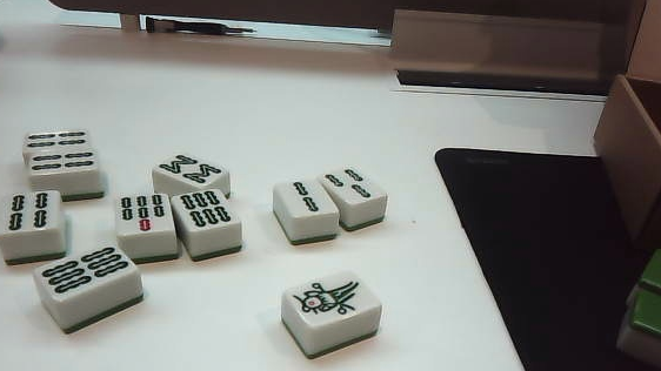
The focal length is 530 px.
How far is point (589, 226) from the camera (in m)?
0.38
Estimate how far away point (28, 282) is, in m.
0.30
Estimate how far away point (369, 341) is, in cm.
28.0
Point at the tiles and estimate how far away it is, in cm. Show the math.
Position in the image: (331, 312)
Edges: (286, 329), (375, 296)
Size in pixels = sqrt((375 - 286)**2 + (329 - 296)**2) = 95 px
Actual size ~ 4.9 cm
Depth = focal length * actual size / size in pixels = 530 * 4.9 / 95 = 27.3 cm
